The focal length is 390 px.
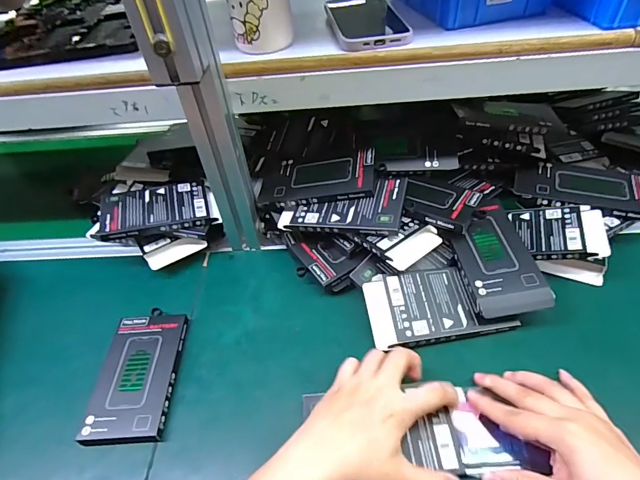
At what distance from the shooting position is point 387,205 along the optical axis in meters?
0.450

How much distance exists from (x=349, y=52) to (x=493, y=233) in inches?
10.18

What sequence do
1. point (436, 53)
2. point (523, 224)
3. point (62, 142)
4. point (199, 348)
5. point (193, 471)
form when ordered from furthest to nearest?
1. point (62, 142)
2. point (523, 224)
3. point (199, 348)
4. point (436, 53)
5. point (193, 471)

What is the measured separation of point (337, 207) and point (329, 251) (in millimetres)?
56

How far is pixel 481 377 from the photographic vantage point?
375mm

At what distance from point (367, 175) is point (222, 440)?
0.321 meters

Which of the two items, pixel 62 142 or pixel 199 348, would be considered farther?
pixel 62 142

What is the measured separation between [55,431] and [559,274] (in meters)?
0.576

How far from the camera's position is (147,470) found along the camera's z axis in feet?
1.167

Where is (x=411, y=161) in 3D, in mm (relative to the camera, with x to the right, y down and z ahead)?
(119, -102, 509)

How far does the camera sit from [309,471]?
29.7cm

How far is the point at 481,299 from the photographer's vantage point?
0.405 m

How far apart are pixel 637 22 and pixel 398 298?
0.355m

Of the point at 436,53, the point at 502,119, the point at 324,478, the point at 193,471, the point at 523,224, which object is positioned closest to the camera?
the point at 324,478

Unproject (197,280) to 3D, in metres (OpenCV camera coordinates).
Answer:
(-0.159, 0.053, 0.508)

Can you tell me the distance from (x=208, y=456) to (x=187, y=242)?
0.261 meters

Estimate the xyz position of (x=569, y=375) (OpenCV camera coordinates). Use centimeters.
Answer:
(23.9, 12.9, 37.4)

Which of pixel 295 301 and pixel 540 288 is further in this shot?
pixel 295 301

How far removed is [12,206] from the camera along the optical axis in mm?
1290

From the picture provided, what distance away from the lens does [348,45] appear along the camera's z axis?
1.289ft

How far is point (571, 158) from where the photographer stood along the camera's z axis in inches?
21.27

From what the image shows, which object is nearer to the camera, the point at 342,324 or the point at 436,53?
the point at 436,53

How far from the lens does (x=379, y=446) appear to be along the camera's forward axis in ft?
1.011
